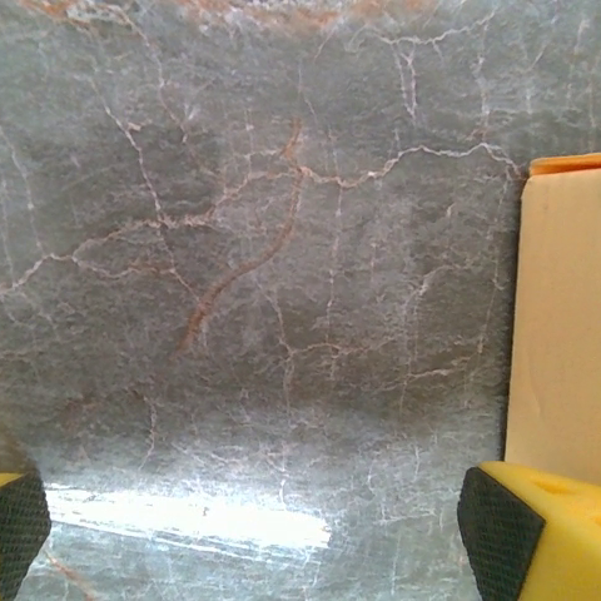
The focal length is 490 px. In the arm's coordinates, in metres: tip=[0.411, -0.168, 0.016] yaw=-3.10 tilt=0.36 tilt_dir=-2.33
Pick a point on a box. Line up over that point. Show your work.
Box: pixel (579, 313)
Going straight down, the gripper lands at: (239, 468)
Gap right in the image ≈ 0.057 m
Gap up in the image ≈ 0.032 m
Image right, in the arm's axes = (cos(yaw), sin(yaw)) = (cos(-3.10), sin(-3.10)) = (-0.999, -0.042)
Image up, in the arm's axes = (-sin(yaw), cos(yaw)) = (0.042, -0.999)
Move = gap right × image right + gap up × image up = 0.057 × (-0.999, -0.042) + 0.032 × (0.042, -0.999) = (-0.056, -0.034) m
New position = tip + move = (0.411, -0.168) + (-0.056, -0.034) = (0.355, -0.202) m
Length of the move = √((-0.056)² + (-0.034)²) = 0.066 m
Lined up before moving (within 0.02 m)? 0.066 ≥ 0.02, so no
